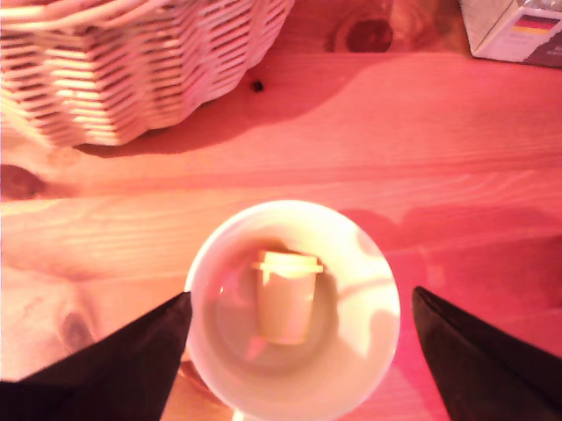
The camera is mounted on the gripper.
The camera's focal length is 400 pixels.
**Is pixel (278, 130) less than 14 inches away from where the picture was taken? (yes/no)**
yes

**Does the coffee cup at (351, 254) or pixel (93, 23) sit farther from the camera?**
coffee cup at (351, 254)

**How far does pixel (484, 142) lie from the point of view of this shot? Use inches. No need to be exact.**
11

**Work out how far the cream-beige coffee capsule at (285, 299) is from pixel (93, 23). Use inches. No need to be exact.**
5

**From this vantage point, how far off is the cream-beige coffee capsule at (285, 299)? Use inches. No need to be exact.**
7

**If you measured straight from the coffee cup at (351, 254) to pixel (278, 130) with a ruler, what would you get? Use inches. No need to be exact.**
5

